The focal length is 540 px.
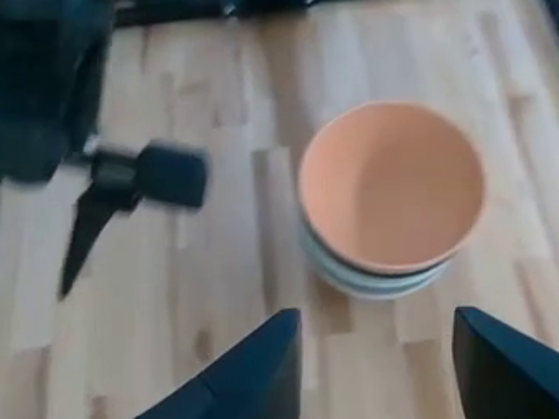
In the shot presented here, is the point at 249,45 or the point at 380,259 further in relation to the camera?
the point at 249,45

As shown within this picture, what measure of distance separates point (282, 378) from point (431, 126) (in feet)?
1.362

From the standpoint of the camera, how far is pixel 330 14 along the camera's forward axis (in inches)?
29.50

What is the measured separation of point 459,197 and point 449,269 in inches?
6.18

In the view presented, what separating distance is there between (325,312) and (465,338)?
0.473 metres

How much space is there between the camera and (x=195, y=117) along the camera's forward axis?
693 millimetres

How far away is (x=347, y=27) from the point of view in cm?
73.6

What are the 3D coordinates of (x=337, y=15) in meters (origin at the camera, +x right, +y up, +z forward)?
(0.081, 0.266, 0.747)

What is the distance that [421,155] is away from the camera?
467mm

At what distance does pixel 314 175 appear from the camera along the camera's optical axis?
1.455 ft

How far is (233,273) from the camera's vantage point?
0.591m

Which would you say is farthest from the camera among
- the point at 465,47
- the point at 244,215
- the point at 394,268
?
the point at 465,47

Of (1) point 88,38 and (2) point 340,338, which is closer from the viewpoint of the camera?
(1) point 88,38

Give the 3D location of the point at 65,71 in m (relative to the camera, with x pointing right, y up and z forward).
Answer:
(-0.105, 0.068, 0.280)

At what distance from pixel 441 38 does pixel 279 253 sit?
1.212ft

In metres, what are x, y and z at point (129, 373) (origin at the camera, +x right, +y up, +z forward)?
(-0.151, -0.168, 0.554)

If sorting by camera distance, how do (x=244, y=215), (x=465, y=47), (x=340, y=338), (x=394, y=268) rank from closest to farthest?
(x=394, y=268) < (x=340, y=338) < (x=244, y=215) < (x=465, y=47)

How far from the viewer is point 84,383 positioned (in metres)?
0.554

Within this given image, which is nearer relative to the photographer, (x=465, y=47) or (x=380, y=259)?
(x=380, y=259)

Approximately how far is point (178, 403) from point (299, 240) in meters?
0.533

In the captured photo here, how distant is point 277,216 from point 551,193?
1.036 ft

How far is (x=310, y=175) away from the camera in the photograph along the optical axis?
0.440 meters

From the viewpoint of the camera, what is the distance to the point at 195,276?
593 mm
